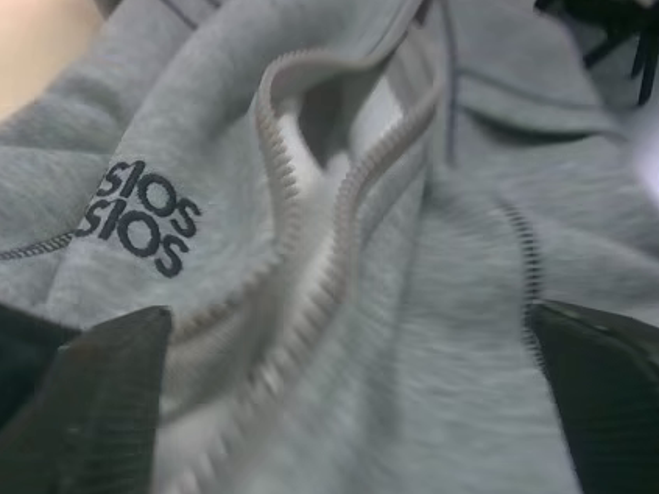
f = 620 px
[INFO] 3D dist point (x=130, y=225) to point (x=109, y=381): 7.8 centimetres
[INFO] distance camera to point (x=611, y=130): 22.4 centimetres
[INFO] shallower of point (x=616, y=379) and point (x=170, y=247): Point (x=616, y=379)
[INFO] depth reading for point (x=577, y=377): 8.6 centimetres
